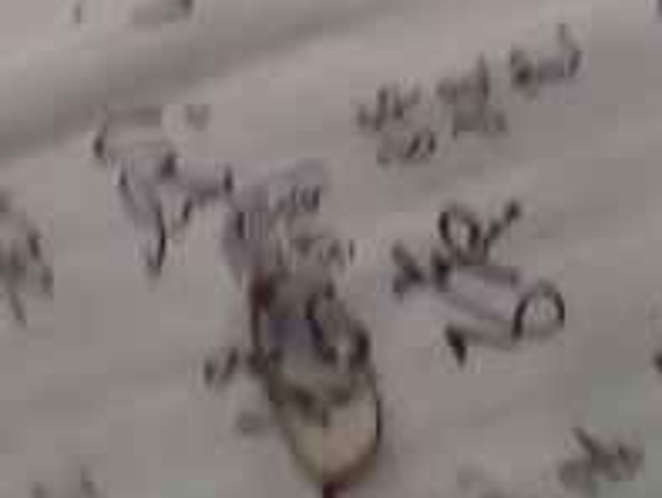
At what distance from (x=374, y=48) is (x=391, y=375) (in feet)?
0.272

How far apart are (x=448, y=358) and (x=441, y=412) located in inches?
0.55

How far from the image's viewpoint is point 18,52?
1.244 feet

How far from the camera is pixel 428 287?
38.5 centimetres

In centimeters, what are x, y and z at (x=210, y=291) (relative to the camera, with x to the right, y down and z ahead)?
(-3.1, 1.1, 38.7)

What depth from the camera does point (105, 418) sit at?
392mm

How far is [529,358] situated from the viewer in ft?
1.267

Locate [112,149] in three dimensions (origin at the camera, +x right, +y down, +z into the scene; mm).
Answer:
(-55, -25, 382)

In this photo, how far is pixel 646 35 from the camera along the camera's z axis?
374 mm

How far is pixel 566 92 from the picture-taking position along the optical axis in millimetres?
376

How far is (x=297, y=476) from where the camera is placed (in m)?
0.392

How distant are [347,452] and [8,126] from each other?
119 mm

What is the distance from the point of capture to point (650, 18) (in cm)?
37.3

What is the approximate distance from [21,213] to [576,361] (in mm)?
145

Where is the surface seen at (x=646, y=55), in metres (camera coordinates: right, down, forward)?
(0.078, -0.048, 0.374)

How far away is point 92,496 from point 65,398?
26mm

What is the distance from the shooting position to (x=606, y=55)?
0.375m

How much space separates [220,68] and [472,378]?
3.97 inches
